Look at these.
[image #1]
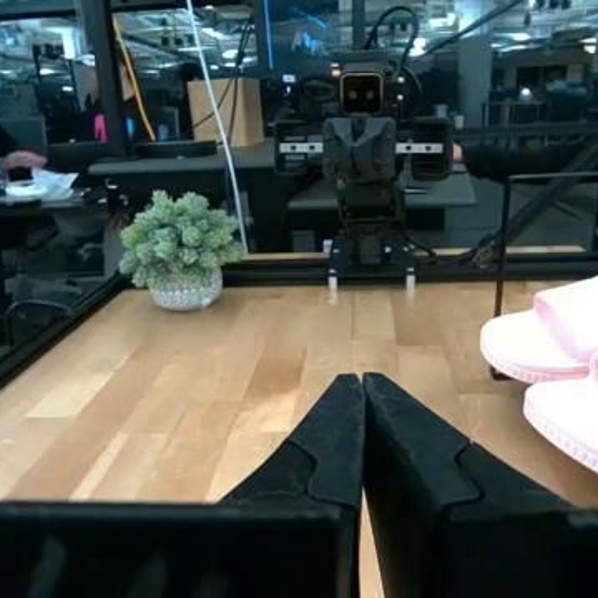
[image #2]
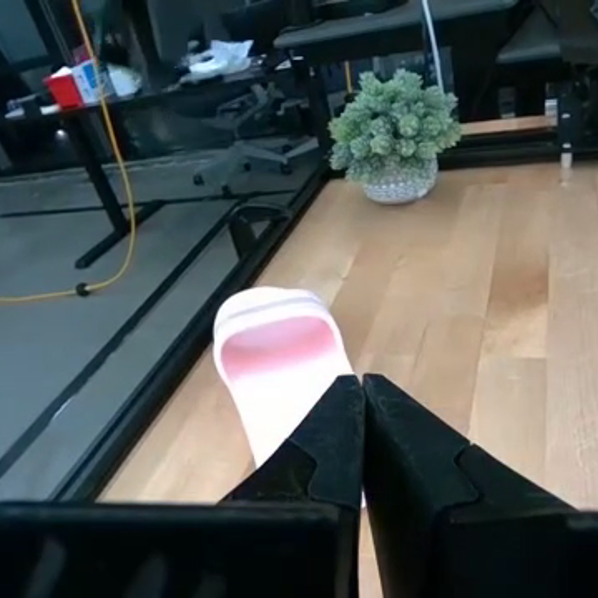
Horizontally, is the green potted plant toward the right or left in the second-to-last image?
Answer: left
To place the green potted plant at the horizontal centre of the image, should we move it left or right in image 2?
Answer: left
